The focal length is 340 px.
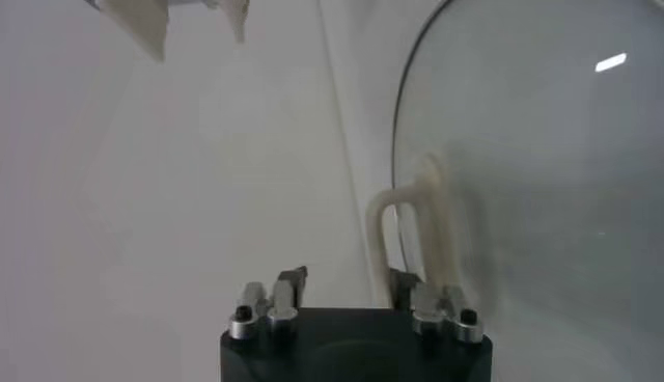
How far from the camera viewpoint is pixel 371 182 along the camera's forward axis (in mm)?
450

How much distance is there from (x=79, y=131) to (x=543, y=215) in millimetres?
633

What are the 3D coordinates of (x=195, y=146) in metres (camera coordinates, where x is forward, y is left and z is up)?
(0.553, 0.224, 0.074)

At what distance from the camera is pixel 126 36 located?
21.49 inches

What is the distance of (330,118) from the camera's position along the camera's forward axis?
57.8cm

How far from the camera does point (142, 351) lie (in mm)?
532

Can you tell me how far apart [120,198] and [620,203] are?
60.5cm

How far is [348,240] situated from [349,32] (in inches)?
12.53

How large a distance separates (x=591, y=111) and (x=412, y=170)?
0.179m

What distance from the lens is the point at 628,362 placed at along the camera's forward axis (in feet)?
0.452

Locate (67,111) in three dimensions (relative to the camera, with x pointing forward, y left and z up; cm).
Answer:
(53.2, 41.9, 12.7)

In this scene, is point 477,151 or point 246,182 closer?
point 477,151

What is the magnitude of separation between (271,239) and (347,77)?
28.0 cm

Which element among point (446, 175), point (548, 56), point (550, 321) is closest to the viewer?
point (548, 56)

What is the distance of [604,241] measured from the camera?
136 millimetres

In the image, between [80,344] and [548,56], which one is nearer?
[548,56]

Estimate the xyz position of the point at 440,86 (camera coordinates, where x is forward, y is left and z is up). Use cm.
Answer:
(23.1, -7.3, 7.2)

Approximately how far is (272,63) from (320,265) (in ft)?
1.134

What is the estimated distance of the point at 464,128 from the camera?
0.214 meters

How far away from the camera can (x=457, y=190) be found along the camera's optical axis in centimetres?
25.7

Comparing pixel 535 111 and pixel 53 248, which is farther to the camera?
pixel 53 248

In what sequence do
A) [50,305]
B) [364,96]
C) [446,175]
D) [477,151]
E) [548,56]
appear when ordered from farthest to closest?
[50,305] → [364,96] → [446,175] → [477,151] → [548,56]

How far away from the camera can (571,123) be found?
0.457ft
